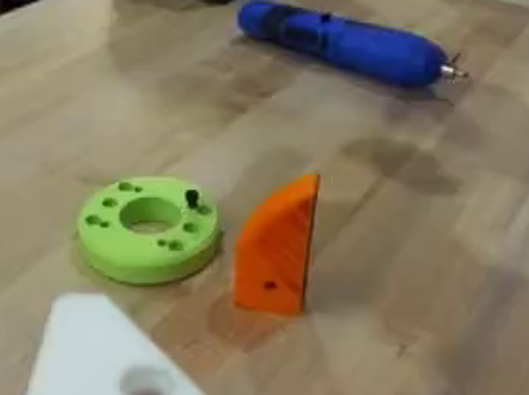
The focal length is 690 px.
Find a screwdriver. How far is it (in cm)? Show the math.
Location: (347, 42)
Edges: (236, 20), (457, 71)
Size in pixels = √((457 − 236)² + (71 − 20)²) = 227 px
True size ≈ 21.6 cm
Depth = focal length × true size / size in pixels = 690 × 21.6 / 227 = 65.7 cm
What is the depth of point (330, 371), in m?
0.369
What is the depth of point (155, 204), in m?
0.452
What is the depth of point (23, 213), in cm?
46.4
